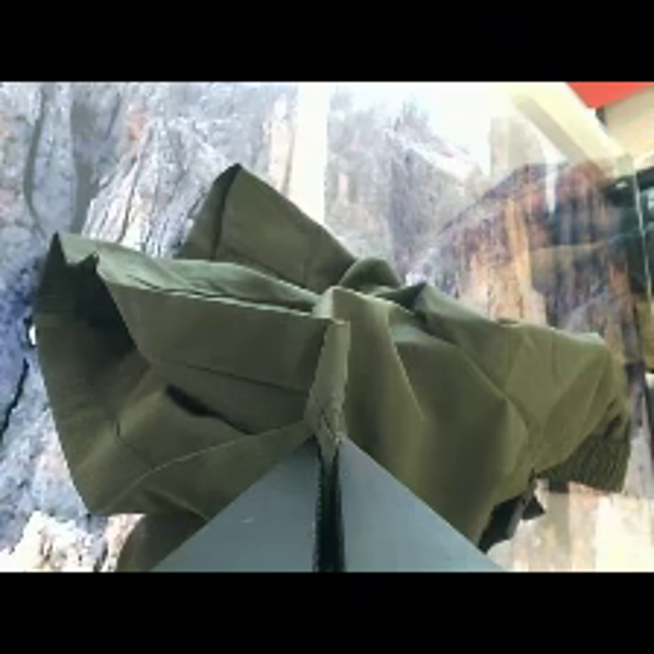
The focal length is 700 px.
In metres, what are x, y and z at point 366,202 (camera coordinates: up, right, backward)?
(0.116, 0.053, -0.602)

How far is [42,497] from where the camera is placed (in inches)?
13.18

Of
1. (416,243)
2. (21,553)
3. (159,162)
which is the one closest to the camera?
(21,553)

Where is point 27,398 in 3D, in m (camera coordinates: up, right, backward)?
(-0.029, -0.135, -0.342)

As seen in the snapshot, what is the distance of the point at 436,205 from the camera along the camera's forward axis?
2.256ft

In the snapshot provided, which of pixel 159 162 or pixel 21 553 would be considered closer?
pixel 21 553

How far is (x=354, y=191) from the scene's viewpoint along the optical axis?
0.593 meters

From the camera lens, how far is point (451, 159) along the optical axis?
2.420 ft

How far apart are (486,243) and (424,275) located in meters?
0.139

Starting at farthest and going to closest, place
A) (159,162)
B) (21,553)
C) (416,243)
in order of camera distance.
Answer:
(416,243), (159,162), (21,553)

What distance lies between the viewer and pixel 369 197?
60.7cm

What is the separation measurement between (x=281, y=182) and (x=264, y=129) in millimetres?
42

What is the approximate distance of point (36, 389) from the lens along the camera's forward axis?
346 millimetres

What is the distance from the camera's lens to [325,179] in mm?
567

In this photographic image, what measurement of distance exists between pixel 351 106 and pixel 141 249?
29.6cm

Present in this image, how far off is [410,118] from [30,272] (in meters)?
0.454

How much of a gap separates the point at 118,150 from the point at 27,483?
0.203 m

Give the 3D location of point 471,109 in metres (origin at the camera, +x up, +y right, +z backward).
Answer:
(0.264, 0.191, -0.806)

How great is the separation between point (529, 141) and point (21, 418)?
0.766 m

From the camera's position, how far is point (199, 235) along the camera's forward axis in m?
0.427

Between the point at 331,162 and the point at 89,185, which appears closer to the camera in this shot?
the point at 89,185

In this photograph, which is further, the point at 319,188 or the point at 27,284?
the point at 319,188

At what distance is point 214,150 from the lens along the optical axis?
0.482 m
